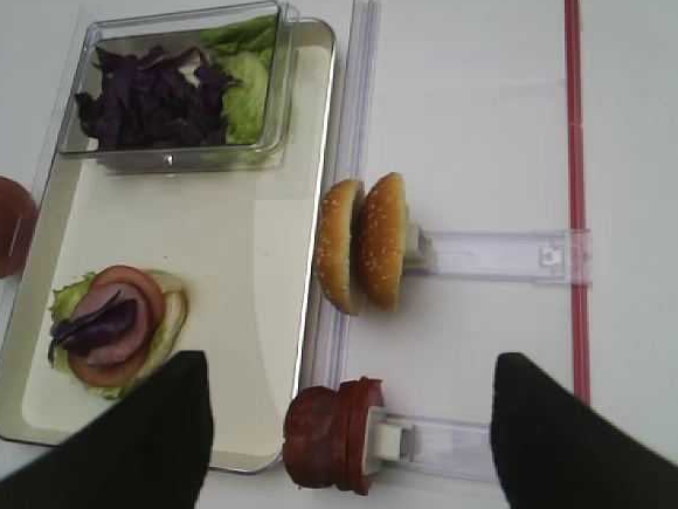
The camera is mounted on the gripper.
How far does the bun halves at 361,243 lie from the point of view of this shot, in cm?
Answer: Approx. 36.4 cm.
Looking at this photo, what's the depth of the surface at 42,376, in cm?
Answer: Approx. 47.6 cm.
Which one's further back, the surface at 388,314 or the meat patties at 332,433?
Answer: The surface at 388,314.
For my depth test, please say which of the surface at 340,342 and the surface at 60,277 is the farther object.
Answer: The surface at 60,277.
